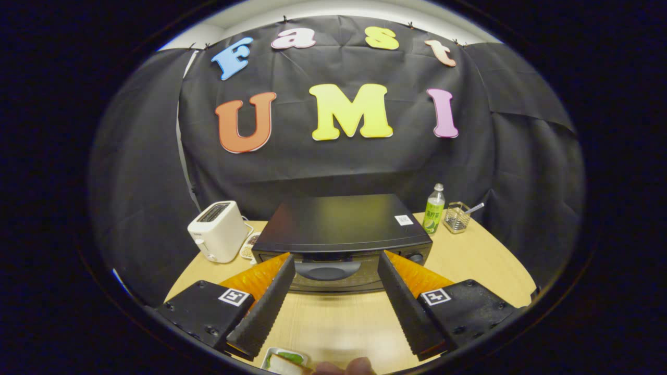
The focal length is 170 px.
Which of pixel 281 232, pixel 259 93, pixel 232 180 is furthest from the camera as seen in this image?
pixel 232 180

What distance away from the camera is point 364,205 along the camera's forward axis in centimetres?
40.4

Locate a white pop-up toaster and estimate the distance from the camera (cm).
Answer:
(217,230), 37.9 cm

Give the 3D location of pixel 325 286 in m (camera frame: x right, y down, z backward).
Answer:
(-0.028, 0.237, -0.301)

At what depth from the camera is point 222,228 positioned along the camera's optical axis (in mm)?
407

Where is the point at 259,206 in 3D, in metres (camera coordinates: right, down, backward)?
(-0.372, 0.089, -0.732)

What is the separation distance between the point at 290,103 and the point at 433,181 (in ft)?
2.573

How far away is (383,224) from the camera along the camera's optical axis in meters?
0.313

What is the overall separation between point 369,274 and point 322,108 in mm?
694

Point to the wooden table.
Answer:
(485,261)

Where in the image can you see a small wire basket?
[457, 217]

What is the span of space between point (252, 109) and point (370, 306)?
35.81 inches

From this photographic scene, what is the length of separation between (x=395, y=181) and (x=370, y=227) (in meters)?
0.473

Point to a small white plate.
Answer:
[270,352]

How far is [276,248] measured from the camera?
25.9 centimetres

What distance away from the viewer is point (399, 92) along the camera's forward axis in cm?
60.4

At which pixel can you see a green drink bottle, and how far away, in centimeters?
[434, 209], 46.3 centimeters

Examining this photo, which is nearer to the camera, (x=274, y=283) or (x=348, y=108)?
(x=274, y=283)

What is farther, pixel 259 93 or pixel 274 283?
pixel 259 93

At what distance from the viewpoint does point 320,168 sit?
696mm

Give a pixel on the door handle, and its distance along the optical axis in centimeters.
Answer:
(326,270), 22.7 centimeters

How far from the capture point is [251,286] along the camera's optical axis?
0.078m

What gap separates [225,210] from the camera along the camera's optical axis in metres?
0.454
